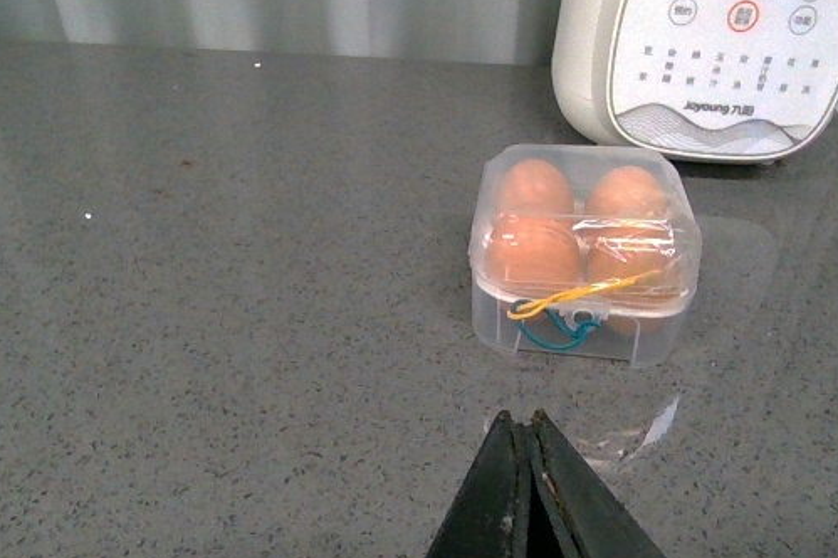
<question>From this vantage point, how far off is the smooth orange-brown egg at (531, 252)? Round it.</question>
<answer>28 centimetres</answer>
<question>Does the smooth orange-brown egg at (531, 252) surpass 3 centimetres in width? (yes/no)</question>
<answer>yes</answer>
